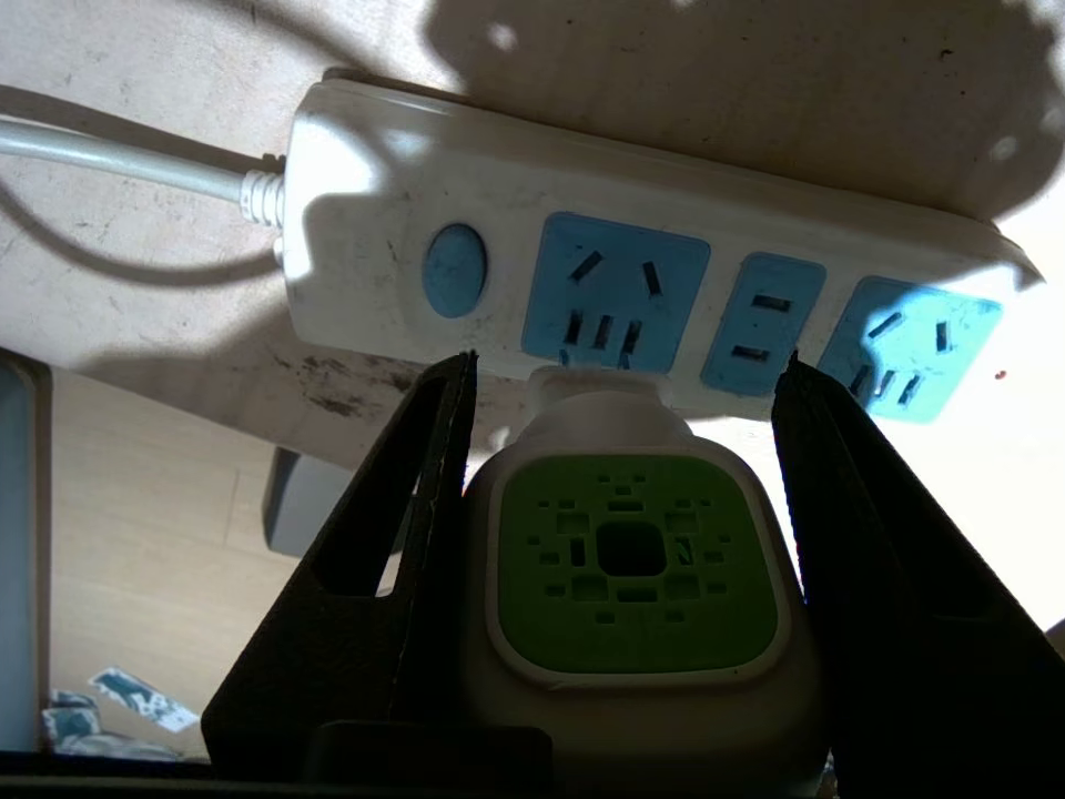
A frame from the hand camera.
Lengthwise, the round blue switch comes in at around 0.02 m.
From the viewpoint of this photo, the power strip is 0.15 m away.
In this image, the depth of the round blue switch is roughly 0.15 m.
